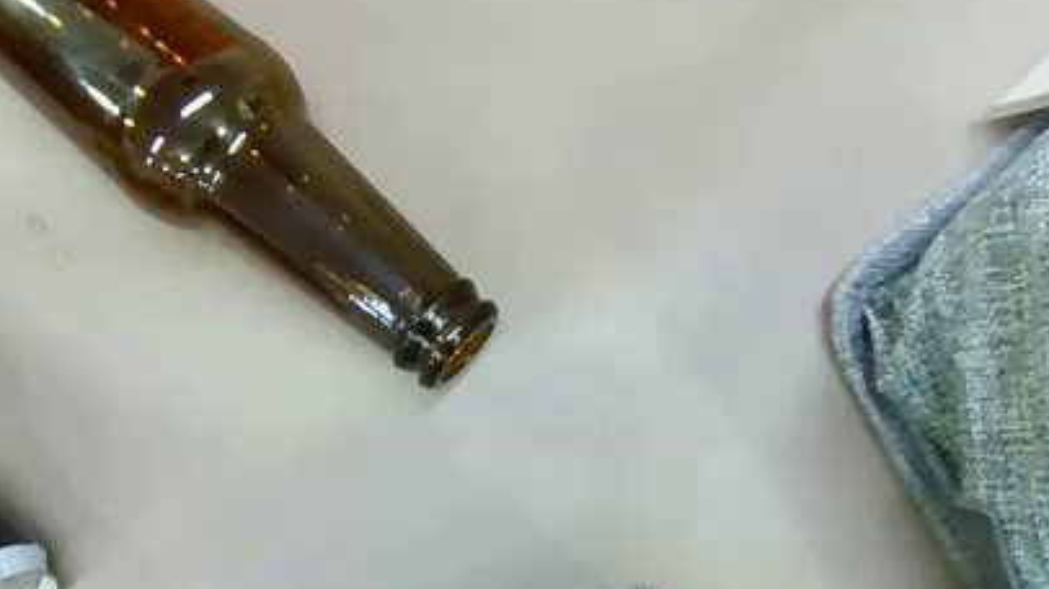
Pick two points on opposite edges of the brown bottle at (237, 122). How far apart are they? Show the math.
Physical span ≈ 4.6 cm
Edges: (176, 207), (283, 61)
Apparent span = √((283 - 176)² + (207 - 61)²) = 181 px
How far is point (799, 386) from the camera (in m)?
0.233
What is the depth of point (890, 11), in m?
0.238
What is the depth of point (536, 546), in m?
0.239
